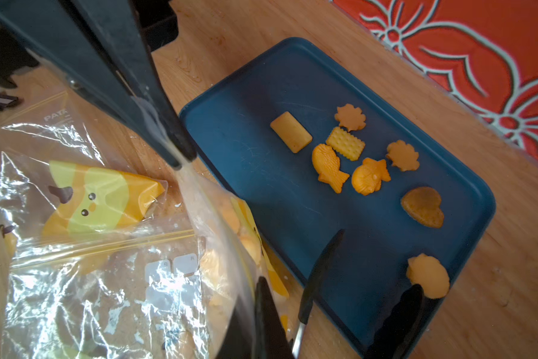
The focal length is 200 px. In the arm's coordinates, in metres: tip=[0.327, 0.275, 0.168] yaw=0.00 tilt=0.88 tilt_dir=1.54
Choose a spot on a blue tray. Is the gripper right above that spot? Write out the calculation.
Blue tray: at (294, 80)
Spot straight below the gripper: (249, 278)
Gap right in the picture ≈ 0.067 m
Gap up in the picture ≈ 0.277 m
Picture right, in the arm's axes = (cos(yaw), sin(yaw)) = (cos(0.00), sin(0.00)) = (1.000, 0.000)
Picture up, in the arm's axes = (-sin(yaw), cos(yaw)) = (0.000, 1.000)
Move = gap right × picture right + gap up × picture up = 0.067 × (1.000, 0.000) + 0.277 × (0.000, 1.000) = (0.067, 0.277) m
New position = tip + move = (0.327, 0.275) + (0.067, 0.277) = (0.394, 0.552) m
Distance to move = √(0.067² + 0.277²) = 0.285 m
Lined up (within 0.02 m)? 0.285 ≥ 0.02, so no
